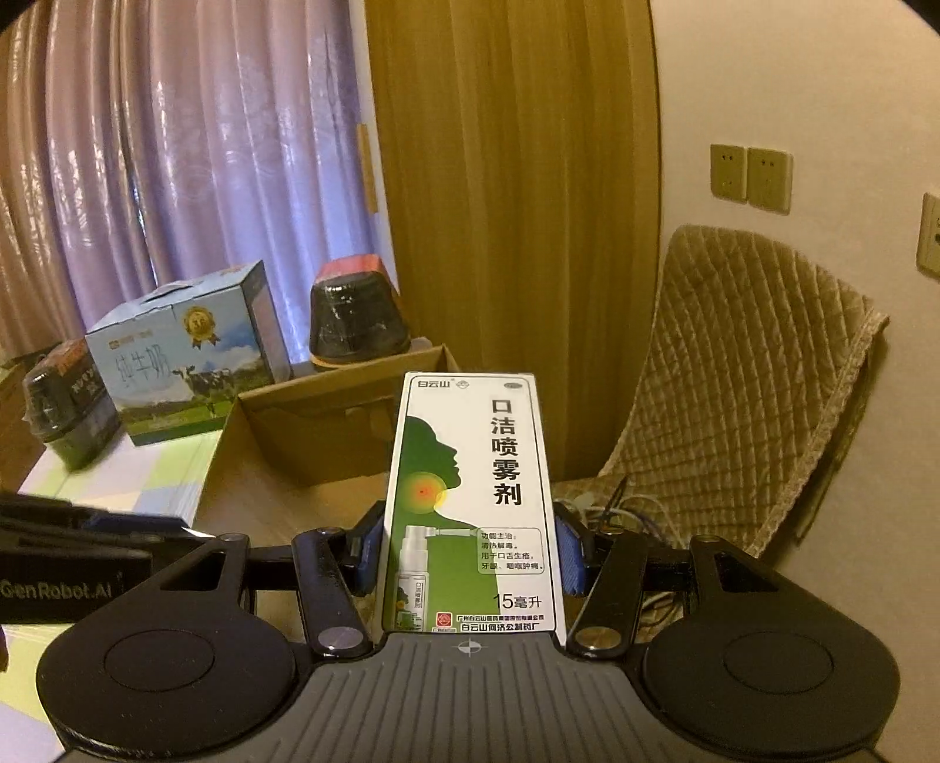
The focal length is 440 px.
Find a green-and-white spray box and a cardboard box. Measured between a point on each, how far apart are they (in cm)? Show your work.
Green-and-white spray box: pixel (468, 549), depth ≈ 11.6 cm
Cardboard box: pixel (174, 356), depth ≈ 49.6 cm
Offset across the image ≈ 40.6 cm
Depth offset = 49.6 - 11.6 = 38.0 cm
Distance = √(offset across the image² + depth offset²) = √(40.6² + 38.0²) = 55.6 cm
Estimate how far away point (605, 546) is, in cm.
9.8
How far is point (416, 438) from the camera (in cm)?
14.4
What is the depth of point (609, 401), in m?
0.937
